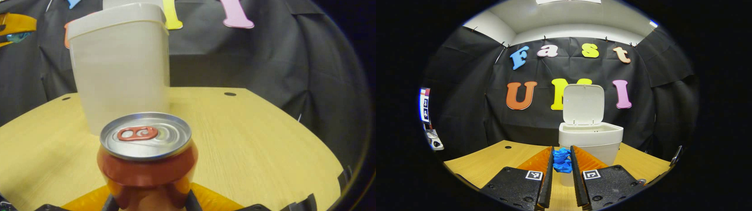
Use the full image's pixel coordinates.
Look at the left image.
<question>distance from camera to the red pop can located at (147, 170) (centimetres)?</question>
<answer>Around 6.5 cm.</answer>
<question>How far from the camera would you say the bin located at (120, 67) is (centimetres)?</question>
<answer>Around 22.5 cm.</answer>
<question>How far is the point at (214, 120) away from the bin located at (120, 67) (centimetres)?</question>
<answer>Around 27.0 cm.</answer>
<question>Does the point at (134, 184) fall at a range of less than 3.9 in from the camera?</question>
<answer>Yep.</answer>
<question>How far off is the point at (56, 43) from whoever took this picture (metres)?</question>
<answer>Around 0.630 m.</answer>
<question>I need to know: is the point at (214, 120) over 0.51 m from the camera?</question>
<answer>Nope.</answer>
